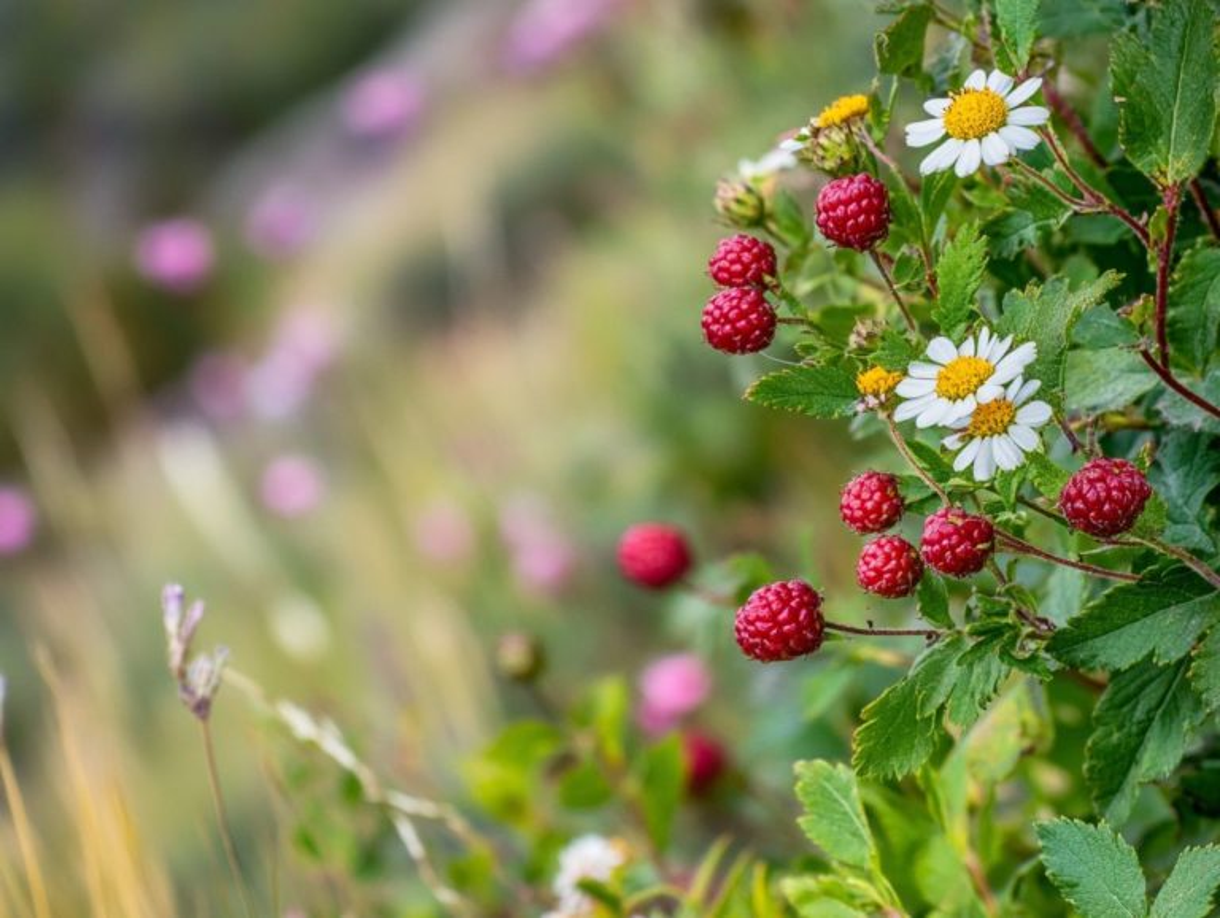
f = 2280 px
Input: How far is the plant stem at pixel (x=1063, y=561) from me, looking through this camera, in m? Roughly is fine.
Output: 0.37m.
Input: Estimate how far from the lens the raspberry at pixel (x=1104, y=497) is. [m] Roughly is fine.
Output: 0.36m.
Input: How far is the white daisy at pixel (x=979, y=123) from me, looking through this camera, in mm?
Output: 389mm.
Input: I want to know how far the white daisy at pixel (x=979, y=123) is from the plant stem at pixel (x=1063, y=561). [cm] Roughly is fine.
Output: 8cm.
